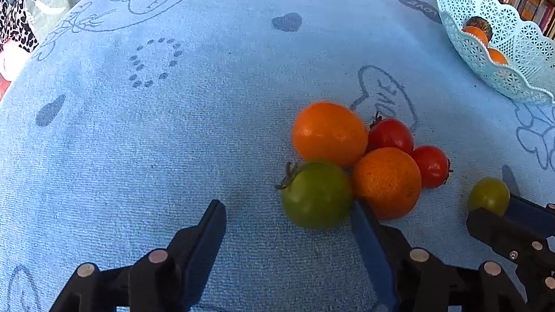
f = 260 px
To slide the green tomato located at (316, 190) horizontally in the image until it touches the red fruit located at (433, 163), which way does the green tomato located at (316, 190) move, left or right?

right

Horizontally in the camera view, the space between the green tomato located at (316, 190) and the red fruit located at (433, 163) lies on which side of the red fruit located at (433, 163), right or left?

left

